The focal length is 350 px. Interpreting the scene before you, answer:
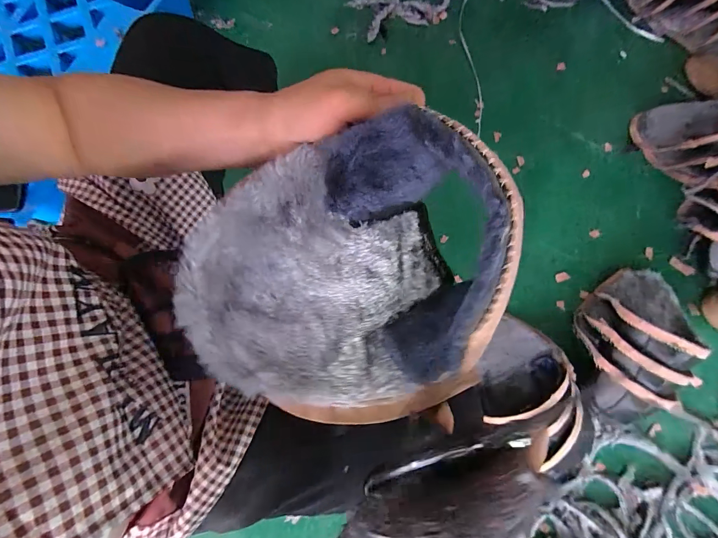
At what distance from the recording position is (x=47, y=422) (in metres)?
0.194

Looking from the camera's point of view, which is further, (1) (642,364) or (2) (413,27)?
(2) (413,27)

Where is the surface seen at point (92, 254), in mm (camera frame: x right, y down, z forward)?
(-268, -15, 350)

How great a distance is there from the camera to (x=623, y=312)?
642mm

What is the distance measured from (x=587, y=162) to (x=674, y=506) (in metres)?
0.725

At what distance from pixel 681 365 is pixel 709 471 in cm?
26.3

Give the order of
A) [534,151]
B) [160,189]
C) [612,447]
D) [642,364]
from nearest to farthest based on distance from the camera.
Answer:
[160,189] < [642,364] < [612,447] < [534,151]

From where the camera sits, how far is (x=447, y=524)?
0.184 meters

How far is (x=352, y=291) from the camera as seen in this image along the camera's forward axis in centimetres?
27.3

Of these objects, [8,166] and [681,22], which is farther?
[681,22]

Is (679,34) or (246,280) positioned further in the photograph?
(679,34)

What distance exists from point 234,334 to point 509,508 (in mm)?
204

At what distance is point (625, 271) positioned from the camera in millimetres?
748

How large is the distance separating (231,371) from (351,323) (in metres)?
0.097

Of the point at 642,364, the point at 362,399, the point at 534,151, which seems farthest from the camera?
the point at 534,151

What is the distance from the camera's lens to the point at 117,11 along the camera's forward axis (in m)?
0.751

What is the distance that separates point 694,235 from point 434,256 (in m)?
0.795

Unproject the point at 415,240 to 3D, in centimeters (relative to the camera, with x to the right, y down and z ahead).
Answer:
(4.6, -2.3, 28.5)

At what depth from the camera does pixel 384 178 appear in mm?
229

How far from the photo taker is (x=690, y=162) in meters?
0.718

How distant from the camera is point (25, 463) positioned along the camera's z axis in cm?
17.8

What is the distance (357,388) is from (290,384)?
1.96 inches

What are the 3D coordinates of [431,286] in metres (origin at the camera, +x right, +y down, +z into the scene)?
(0.060, 0.015, 0.287)
